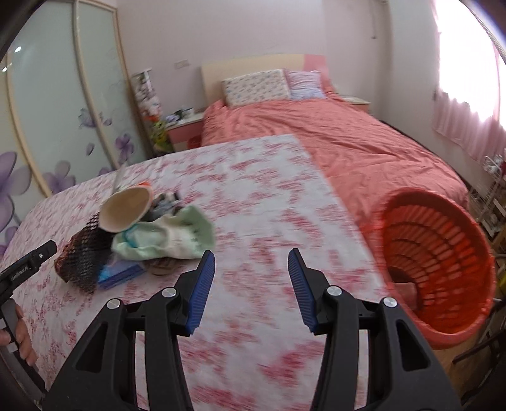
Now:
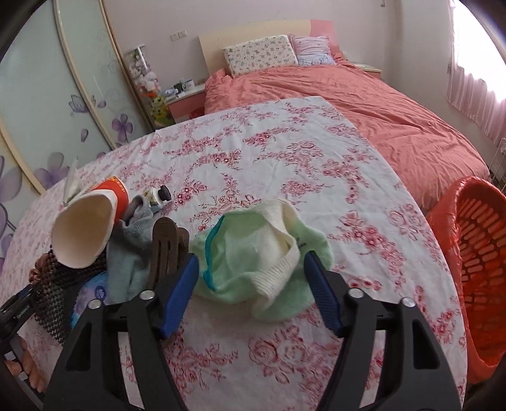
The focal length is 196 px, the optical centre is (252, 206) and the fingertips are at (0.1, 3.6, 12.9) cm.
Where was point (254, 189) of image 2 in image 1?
[232, 196]
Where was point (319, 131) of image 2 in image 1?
[282, 160]
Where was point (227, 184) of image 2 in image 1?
[216, 193]
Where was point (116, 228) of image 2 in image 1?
[149, 209]
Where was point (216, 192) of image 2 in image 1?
[209, 197]
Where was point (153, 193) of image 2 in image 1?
[169, 195]
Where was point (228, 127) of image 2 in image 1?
[220, 157]
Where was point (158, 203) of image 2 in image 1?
[173, 200]
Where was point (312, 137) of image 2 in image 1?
[277, 165]
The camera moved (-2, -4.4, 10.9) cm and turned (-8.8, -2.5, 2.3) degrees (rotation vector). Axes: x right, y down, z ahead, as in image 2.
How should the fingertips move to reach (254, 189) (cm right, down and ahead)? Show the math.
In image 1: (232, 196)
Lens distortion: small
Without the rotation = (232, 196) rotated by (8.8, 2.5, -2.3) degrees = (239, 166)
Shift in y = 166 − 189 = -23 px
Pixels from centre = 166 − 206 = -40 px
Depth = (focal length × move down − pixels from centre × move ahead) ÷ shift = (196 × (-4.4) − (-40) × 10.9) ÷ (-23) = (-862.4 − (-436)) ÷ (-23) = -426.4 ÷ (-23) = 18.5 cm
Right of the camera = (x − centre x) × depth ÷ focal length = (254 − 252) × 18.5 ÷ 196 = 0.2 cm
Down from the camera = (y − centre y) × depth ÷ focal length = (189 − 206) × 18.5 ÷ 196 = -1.6 cm
From the fingertips = (right, down, depth) − fingertips = (0.2, -1.6, 18.5) − (0.1, 3.6, 12.9) = (0.1, -5.2, 5.6) cm
Between the fingers? no
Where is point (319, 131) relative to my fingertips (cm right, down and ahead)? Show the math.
In image 1: (282, 160)
Lens distortion: too large to triangulate
Depth ≈ 23.3 cm
Right of the camera ≈ 8.8 cm
Down from the camera ≈ -9.9 cm
From the fingertips = (right, down, depth) − fingertips = (8.8, -9.9, 23.3) − (0.1, 3.6, 12.9) = (8.7, -13.5, 10.4) cm
Between the fingers? no
